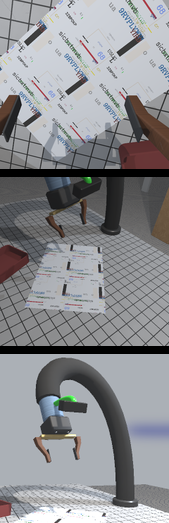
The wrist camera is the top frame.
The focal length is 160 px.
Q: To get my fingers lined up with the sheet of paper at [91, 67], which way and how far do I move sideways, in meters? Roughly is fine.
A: Right by 0.03m.
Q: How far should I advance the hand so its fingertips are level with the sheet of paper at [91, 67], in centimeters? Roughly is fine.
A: About 14cm.
